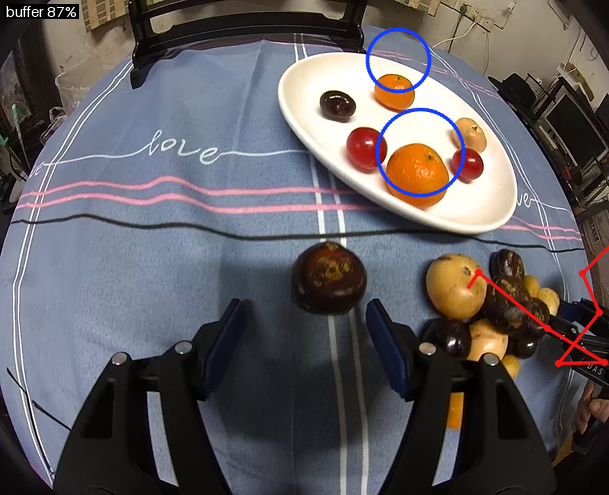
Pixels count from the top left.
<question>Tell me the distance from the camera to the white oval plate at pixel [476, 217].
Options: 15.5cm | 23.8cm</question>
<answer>15.5cm</answer>
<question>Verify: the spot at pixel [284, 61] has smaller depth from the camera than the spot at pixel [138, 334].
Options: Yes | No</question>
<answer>No</answer>
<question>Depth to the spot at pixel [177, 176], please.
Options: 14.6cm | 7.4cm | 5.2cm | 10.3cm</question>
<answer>14.6cm</answer>
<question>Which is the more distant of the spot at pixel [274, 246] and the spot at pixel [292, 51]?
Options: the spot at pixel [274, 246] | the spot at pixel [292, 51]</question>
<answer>the spot at pixel [292, 51]</answer>
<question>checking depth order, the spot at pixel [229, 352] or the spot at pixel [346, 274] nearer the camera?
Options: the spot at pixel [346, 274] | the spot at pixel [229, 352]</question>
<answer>the spot at pixel [229, 352]</answer>
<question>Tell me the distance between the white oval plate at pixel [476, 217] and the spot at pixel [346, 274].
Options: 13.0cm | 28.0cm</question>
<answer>13.0cm</answer>
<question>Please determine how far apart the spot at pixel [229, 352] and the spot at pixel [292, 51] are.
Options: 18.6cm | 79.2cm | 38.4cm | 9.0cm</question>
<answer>38.4cm</answer>
